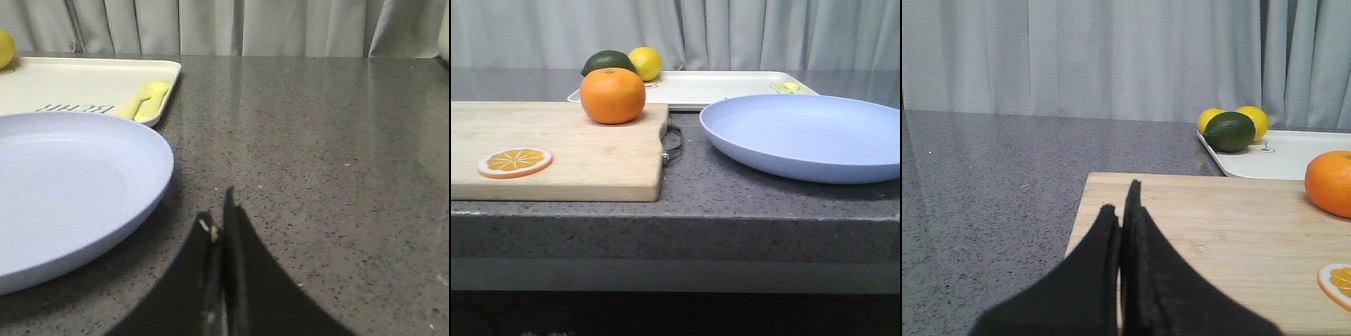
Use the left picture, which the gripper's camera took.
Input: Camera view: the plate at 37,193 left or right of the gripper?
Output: left
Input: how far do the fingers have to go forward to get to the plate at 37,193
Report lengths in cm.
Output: 18.1 cm
